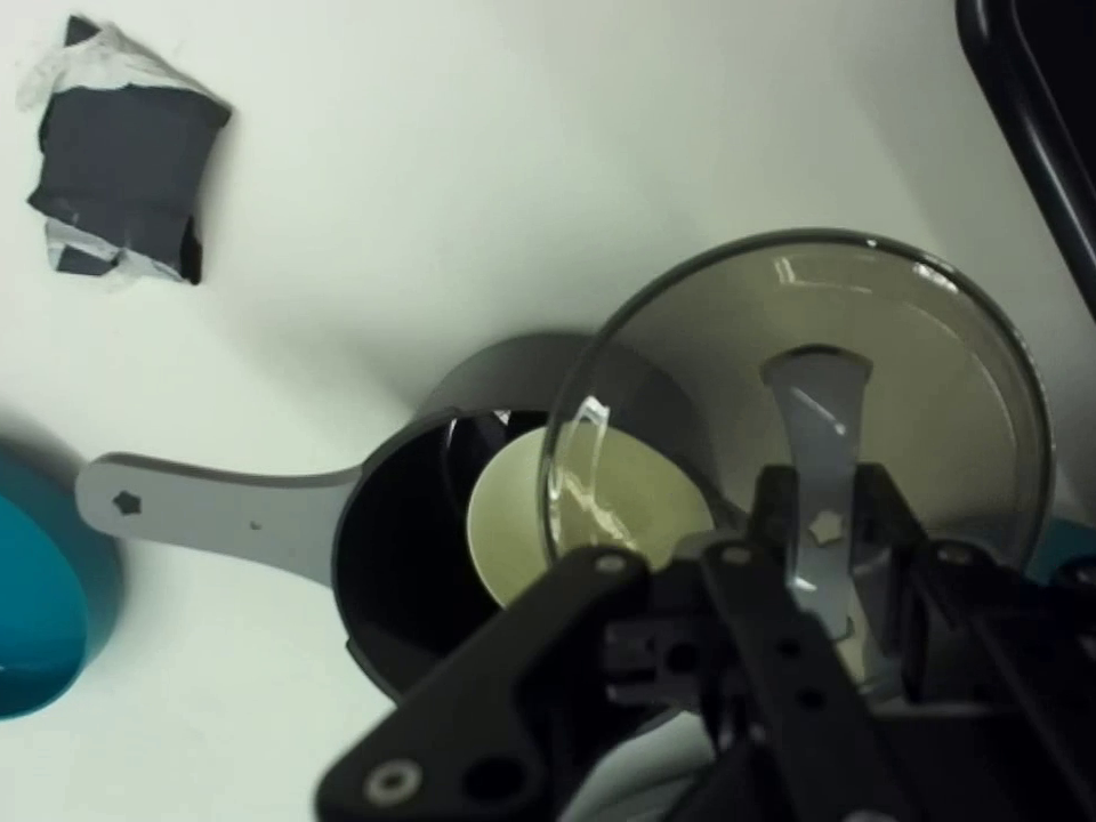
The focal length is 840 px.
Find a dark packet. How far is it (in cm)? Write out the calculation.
Pixel: (130, 161)
Opposite edges: (36, 138), (208, 170)
Span in pixels = √((208 - 36)² + (170 - 138)²) = 175 px
Real span ≈ 5.4 cm
Depth = focal length × real span / span in pixels = 840 × 5.4 / 175 = 25.9 cm
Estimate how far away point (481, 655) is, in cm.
10.3
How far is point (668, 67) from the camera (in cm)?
25.2
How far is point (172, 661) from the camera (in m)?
0.346
